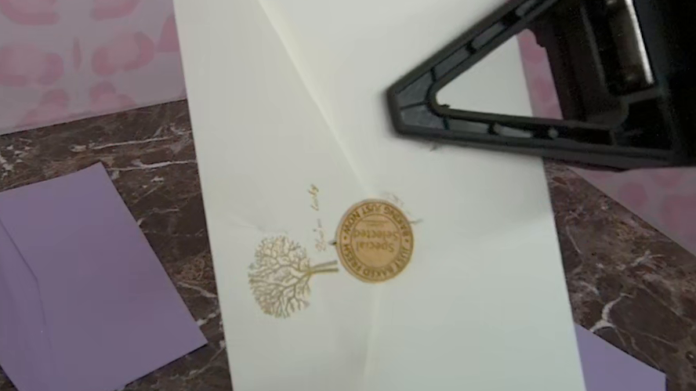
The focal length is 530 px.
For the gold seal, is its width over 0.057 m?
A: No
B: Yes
A
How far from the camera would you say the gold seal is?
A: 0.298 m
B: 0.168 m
B
